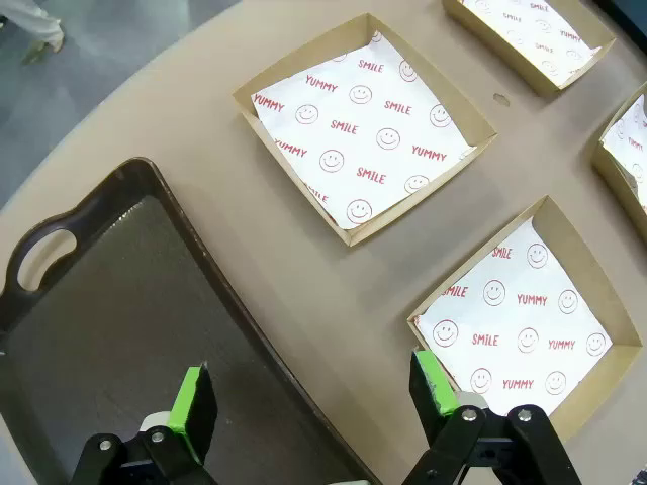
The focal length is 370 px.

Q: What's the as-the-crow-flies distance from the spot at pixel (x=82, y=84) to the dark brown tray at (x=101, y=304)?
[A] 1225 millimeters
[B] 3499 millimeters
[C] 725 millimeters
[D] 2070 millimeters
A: A
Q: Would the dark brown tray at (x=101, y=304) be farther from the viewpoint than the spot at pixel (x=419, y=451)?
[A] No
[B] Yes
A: B
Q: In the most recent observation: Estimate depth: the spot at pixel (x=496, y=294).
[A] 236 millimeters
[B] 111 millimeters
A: A
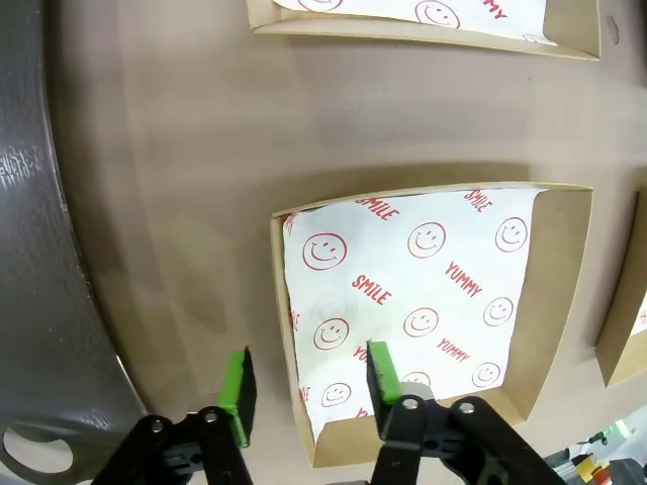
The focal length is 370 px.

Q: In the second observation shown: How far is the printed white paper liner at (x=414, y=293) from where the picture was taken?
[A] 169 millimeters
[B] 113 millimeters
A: A
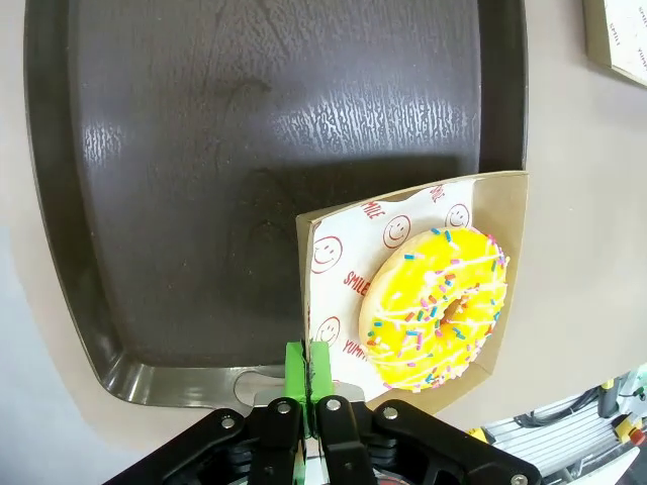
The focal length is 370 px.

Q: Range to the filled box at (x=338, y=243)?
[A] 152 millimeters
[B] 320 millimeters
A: A
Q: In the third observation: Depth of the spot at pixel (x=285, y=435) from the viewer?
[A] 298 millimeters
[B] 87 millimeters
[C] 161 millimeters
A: B
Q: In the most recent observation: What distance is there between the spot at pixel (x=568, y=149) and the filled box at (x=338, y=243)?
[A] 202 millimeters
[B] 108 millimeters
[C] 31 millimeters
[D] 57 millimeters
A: A
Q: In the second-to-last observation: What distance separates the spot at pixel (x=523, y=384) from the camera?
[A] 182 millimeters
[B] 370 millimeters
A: A
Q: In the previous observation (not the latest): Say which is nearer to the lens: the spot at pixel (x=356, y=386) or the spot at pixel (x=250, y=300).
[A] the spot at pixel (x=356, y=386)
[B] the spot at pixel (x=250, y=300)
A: B
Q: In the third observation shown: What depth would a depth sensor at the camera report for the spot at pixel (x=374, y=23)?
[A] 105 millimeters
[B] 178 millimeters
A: B
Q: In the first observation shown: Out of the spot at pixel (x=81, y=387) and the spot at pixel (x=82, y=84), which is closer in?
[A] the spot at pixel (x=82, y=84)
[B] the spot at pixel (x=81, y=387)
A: B
